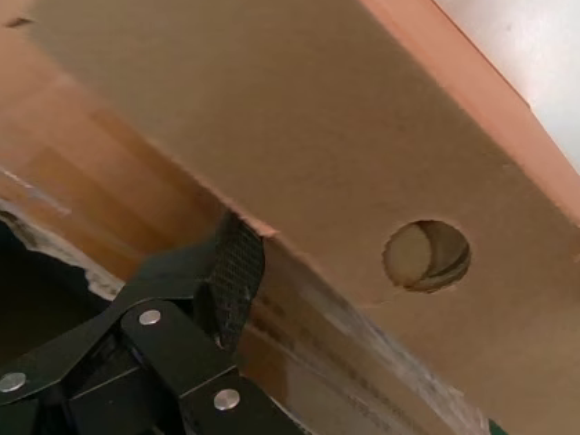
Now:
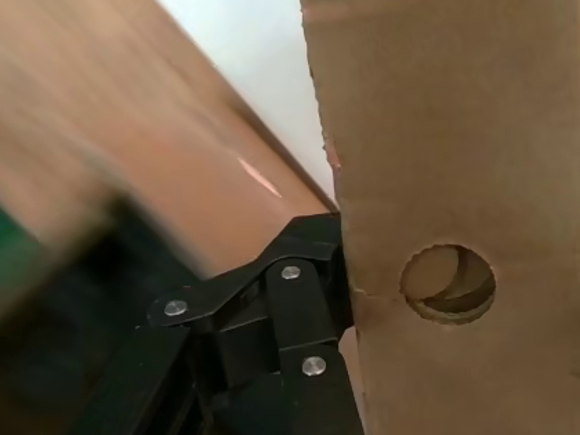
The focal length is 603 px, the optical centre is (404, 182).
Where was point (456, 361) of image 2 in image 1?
moved
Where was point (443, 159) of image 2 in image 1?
moved
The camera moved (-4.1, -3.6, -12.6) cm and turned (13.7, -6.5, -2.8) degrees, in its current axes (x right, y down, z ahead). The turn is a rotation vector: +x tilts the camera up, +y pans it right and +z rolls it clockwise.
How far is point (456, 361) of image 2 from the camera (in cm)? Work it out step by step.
In image 1: it moved, so can't triangulate
Estimated depth ≈ 13.6 cm
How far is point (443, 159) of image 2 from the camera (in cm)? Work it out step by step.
In image 1: it moved, so can't triangulate
Estimated depth ≈ 12.2 cm
